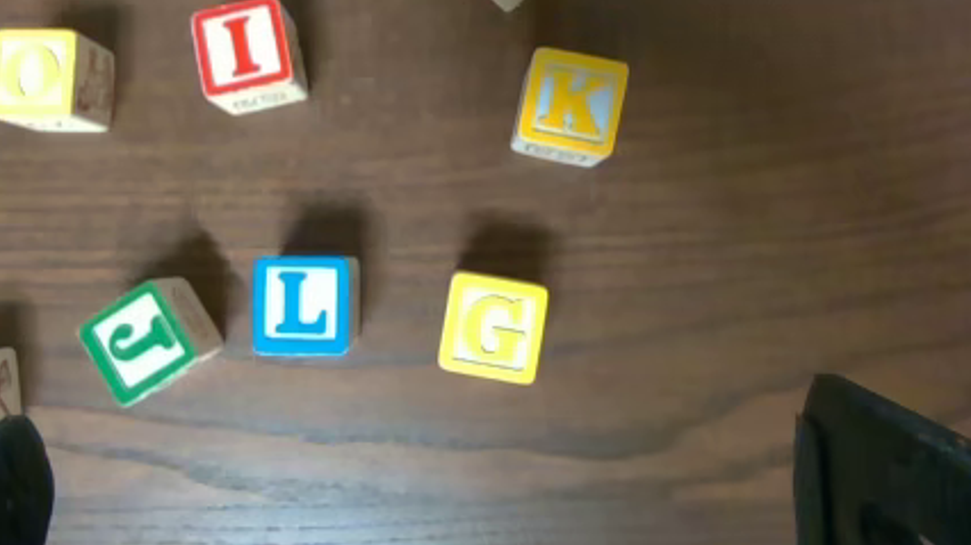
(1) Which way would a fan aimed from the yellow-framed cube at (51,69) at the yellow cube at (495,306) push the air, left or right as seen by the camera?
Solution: right
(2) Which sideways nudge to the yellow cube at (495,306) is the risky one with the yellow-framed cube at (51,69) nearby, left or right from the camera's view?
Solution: left
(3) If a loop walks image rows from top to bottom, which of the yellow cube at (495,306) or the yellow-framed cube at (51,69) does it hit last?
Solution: the yellow cube
